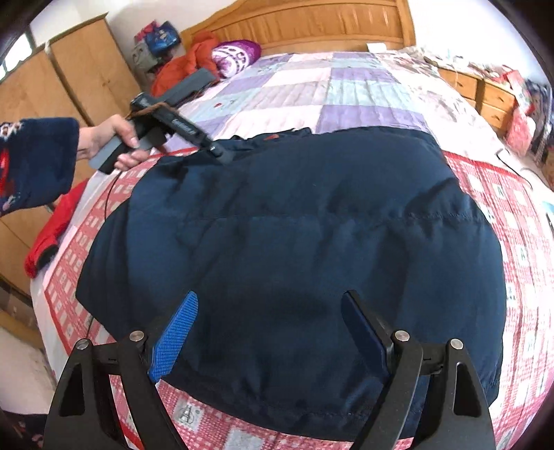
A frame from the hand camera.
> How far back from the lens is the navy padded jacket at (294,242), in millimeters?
177 mm
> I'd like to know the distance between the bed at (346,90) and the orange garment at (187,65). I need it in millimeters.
1140 mm
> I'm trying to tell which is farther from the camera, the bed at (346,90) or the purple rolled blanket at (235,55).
The purple rolled blanket
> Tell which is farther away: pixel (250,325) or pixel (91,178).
Pixel (91,178)
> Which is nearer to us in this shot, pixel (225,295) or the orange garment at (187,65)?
Pixel (225,295)
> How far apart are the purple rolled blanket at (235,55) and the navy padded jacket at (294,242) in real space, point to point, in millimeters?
1629 mm
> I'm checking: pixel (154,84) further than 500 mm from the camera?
Yes
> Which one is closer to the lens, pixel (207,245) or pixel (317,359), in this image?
Pixel (317,359)
